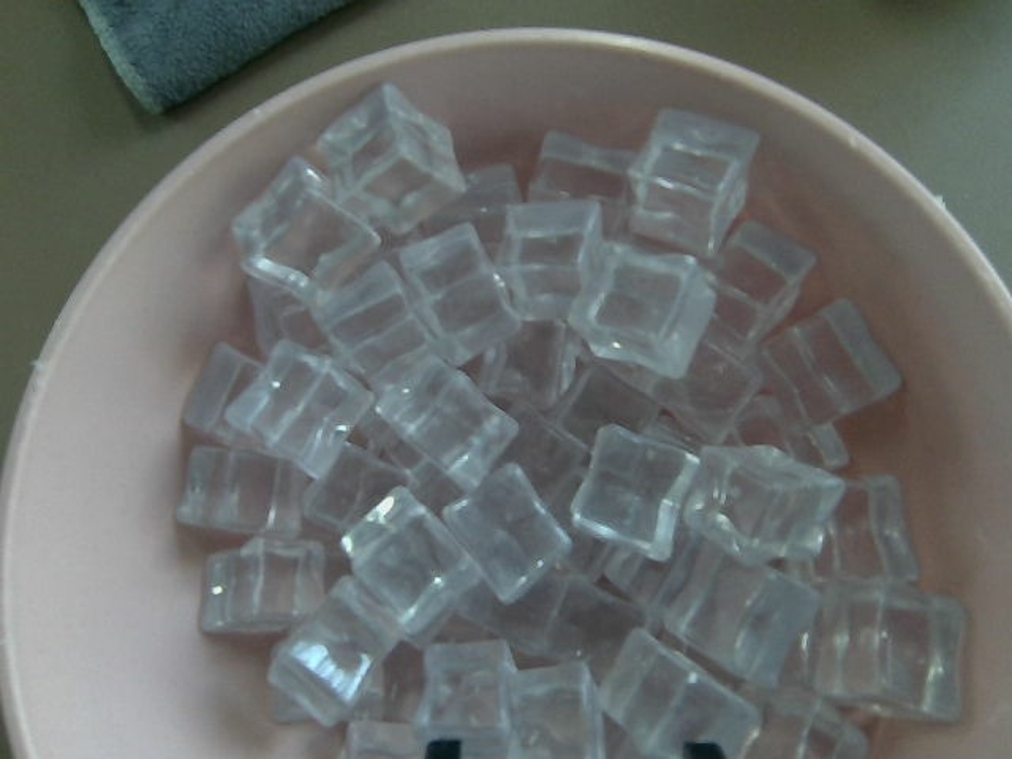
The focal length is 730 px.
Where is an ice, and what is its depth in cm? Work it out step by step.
Pixel: (391, 158)
Edges: (348, 110), (430, 213)
Size in pixels = sqrt((430 - 348)^2 + (213 - 110)^2) = 132 px
Real size: about 2.8 cm
Distance = focal length * real size / size in pixels = 730 * 2.8 / 132 = 15.5 cm
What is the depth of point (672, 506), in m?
0.162
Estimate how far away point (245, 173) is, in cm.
16.0
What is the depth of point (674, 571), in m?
0.162
